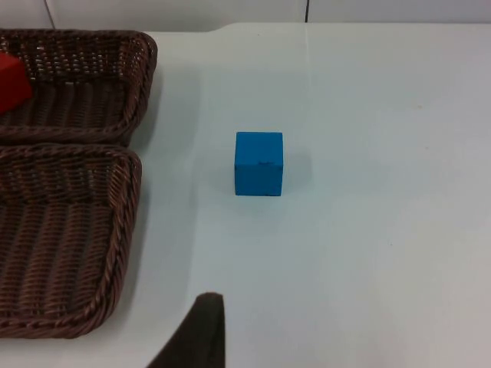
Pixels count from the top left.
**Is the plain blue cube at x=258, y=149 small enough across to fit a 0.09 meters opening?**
Yes.

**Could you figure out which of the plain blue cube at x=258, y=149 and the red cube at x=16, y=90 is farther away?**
The red cube.

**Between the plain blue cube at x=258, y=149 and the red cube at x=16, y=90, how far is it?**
30.4 centimeters.

